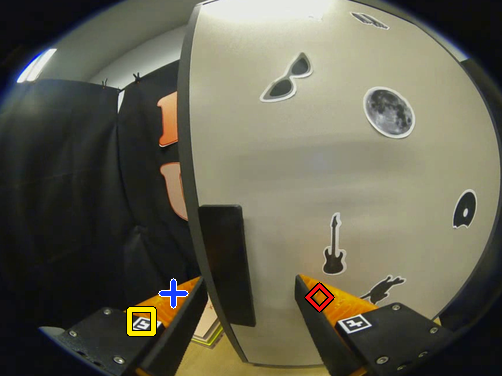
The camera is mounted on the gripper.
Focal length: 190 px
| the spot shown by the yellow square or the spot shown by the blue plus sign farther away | The spot shown by the blue plus sign |
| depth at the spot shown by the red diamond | 0.102 m |
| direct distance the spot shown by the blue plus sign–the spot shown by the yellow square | 0.047 m |
